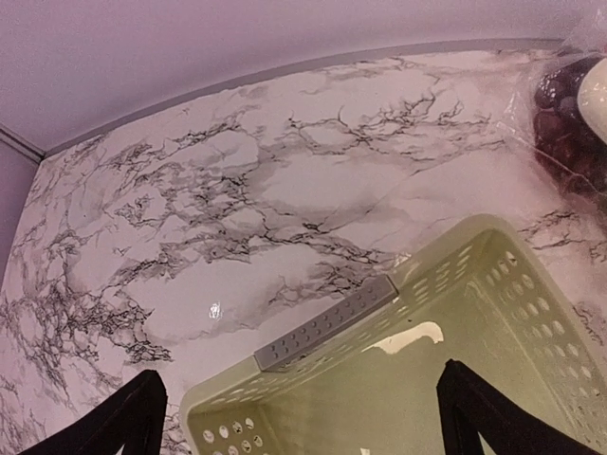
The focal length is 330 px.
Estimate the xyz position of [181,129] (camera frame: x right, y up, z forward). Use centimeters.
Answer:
(-14.7, 12.3, 39.1)

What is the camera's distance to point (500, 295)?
0.177 metres

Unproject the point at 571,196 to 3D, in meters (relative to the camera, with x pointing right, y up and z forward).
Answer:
(0.218, 0.023, 0.195)

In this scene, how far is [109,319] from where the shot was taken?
1.054 ft

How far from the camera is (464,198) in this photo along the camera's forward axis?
0.231 metres

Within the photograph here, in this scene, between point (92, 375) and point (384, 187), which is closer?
point (384, 187)

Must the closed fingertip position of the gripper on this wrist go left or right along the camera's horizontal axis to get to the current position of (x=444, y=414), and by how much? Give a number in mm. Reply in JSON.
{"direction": "right", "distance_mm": 47}

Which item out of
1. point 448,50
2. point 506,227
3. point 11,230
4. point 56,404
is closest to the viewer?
point 506,227

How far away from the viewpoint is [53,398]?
12.50 inches

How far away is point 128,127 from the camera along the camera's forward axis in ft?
1.487

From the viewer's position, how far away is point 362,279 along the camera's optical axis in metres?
0.239

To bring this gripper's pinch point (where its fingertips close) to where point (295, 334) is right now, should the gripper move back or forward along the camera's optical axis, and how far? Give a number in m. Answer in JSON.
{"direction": "forward", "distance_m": 0.063}

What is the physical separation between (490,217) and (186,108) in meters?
0.392

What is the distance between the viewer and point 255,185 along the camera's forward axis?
30.9 cm

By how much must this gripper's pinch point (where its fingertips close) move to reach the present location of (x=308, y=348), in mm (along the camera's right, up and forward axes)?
(4, -10, 62)

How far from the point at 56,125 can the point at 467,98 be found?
0.722 metres

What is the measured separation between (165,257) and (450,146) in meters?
0.292

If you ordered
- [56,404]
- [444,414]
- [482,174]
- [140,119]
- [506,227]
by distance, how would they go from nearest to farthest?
1. [444,414]
2. [506,227]
3. [482,174]
4. [56,404]
5. [140,119]

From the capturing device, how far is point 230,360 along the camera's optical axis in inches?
9.96

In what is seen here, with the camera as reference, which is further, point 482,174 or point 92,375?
point 92,375

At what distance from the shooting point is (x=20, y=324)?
0.407 m

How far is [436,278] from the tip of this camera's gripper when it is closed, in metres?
0.104

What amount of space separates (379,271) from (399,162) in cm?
9.4

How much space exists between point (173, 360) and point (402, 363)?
0.664 ft

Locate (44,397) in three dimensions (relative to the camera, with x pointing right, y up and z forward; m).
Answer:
(-0.363, -0.248, 0.326)

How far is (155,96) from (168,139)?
123 mm

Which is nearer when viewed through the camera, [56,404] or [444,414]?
[444,414]
